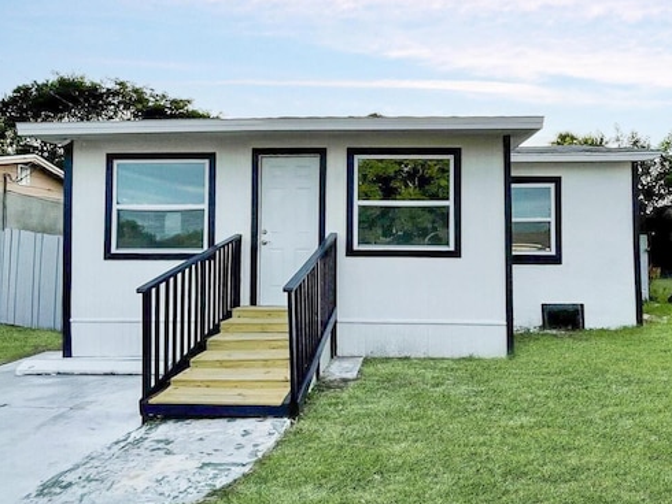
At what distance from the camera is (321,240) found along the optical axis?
6416 millimetres

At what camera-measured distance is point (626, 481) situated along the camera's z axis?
2888mm

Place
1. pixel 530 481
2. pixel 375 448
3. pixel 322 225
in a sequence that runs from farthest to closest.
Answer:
pixel 322 225 > pixel 375 448 > pixel 530 481

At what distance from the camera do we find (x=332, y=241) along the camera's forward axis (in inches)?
241

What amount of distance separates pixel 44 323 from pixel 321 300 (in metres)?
6.02

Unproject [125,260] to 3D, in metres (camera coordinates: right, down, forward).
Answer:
(-2.20, 0.09, 6.59)

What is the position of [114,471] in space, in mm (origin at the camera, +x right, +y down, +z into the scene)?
(-1135, 1129, 3278)

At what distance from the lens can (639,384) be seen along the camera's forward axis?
488 centimetres

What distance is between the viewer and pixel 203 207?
6.56 metres

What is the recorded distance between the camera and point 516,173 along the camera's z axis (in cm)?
836

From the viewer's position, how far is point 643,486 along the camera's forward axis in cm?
282

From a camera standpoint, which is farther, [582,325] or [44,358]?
[582,325]

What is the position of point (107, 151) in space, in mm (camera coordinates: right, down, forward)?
(-2405, -1069, 6610)

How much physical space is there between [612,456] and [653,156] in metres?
6.35

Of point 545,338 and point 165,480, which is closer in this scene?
point 165,480

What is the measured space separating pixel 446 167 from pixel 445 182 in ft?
0.52

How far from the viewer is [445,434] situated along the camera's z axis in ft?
12.0

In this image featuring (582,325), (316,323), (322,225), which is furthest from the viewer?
(582,325)

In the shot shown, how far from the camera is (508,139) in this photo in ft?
20.5

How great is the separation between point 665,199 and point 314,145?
1809 centimetres

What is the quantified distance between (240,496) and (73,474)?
997mm

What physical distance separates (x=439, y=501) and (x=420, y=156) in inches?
166

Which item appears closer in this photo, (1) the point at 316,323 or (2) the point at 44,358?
(1) the point at 316,323
